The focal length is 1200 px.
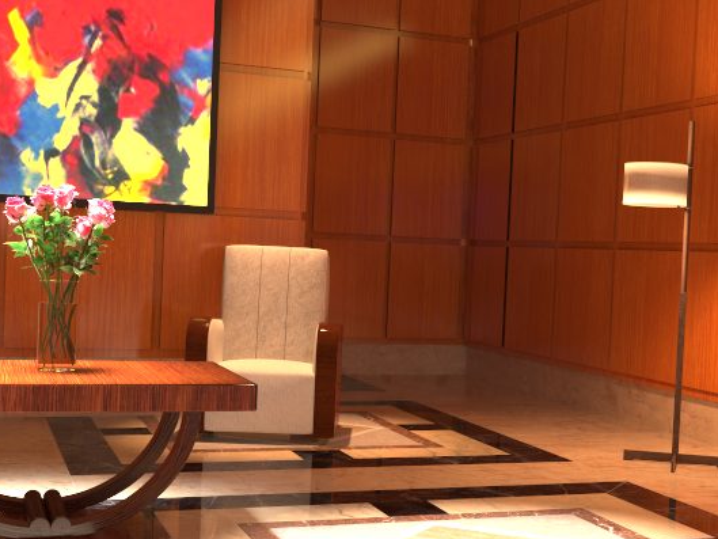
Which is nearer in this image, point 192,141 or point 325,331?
point 325,331

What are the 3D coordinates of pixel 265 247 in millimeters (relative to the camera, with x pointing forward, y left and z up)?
(6434, 488, 113)

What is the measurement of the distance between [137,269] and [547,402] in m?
2.93

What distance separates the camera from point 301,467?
531 centimetres

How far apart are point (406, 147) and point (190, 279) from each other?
3.14 m

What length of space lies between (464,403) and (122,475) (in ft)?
12.9

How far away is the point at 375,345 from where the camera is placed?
9480 mm

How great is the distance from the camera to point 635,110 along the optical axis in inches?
284

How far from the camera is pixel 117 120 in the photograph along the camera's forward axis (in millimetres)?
6593

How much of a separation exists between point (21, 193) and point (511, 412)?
3137mm

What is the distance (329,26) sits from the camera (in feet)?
30.4

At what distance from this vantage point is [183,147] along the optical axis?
6.70 m

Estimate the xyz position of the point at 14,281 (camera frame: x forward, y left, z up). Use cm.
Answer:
(652, 179, -7)

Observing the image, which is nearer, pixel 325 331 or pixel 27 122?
pixel 325 331

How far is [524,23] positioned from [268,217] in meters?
2.96

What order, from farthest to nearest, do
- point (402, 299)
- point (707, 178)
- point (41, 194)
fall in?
point (402, 299), point (707, 178), point (41, 194)

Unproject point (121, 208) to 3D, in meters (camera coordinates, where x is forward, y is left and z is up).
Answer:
(6.60, 1.26, 0.32)

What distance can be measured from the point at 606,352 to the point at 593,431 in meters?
0.81

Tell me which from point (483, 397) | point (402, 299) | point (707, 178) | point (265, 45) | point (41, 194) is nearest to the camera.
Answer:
point (41, 194)

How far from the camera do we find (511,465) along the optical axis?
218 inches

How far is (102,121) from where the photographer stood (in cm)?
657

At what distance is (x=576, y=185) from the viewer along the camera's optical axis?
25.8ft
